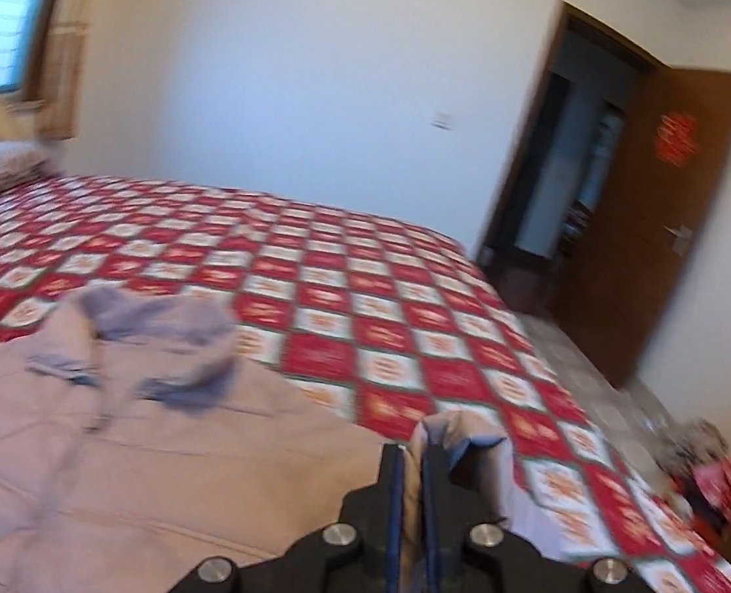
Input: Distance of the surface at <622, 358> from the lens? In m, please. Roughly is fine.
Output: approx. 1.8 m
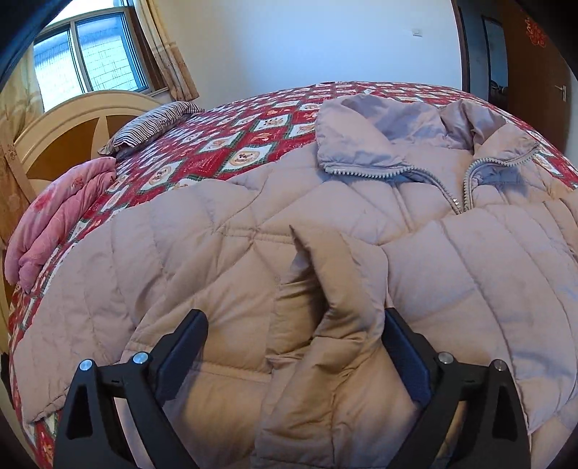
Input: Distance of the surface at <372, 255> from the lens? In m, please. Roughly is fine.
Output: approx. 0.1 m
